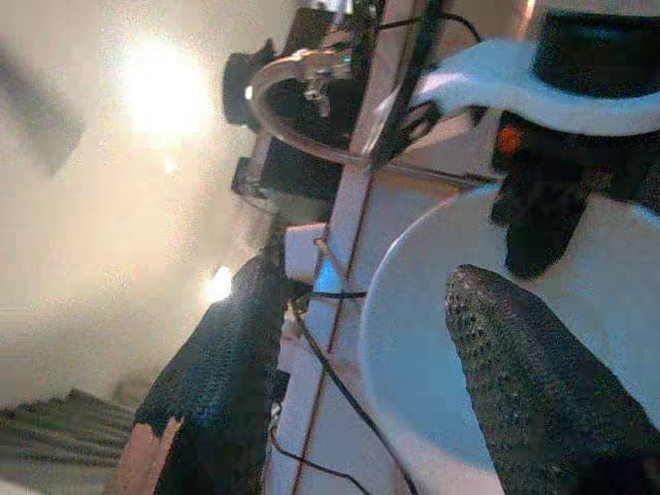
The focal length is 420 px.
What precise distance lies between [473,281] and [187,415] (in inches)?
2.47

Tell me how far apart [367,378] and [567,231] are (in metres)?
0.14

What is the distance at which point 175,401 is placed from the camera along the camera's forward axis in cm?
6.2

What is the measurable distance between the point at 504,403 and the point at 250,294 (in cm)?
5.1

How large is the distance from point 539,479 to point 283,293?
6.1 centimetres

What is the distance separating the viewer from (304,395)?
518 millimetres

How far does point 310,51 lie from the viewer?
0.36 meters

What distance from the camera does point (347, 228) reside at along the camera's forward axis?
1.852 ft

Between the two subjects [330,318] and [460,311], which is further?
[330,318]

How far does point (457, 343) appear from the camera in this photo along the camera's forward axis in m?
0.10

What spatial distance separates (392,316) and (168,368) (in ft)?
0.65

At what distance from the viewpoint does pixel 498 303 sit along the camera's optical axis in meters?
0.08

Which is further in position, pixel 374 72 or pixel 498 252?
pixel 374 72

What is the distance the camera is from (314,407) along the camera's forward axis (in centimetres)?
51.4

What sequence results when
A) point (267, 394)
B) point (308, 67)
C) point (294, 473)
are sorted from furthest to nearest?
point (294, 473), point (308, 67), point (267, 394)

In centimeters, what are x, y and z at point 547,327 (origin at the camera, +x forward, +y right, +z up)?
(7.1, 3.6, -1.4)

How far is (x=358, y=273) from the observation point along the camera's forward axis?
0.56 m

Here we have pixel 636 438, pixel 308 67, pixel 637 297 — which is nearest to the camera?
pixel 636 438

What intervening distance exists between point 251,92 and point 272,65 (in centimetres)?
3.7

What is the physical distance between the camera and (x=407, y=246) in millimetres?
254

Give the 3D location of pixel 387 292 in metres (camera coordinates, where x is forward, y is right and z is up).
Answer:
(0.256, 0.033, -0.027)

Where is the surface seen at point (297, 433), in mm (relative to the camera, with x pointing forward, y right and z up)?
(509, -45, -227)
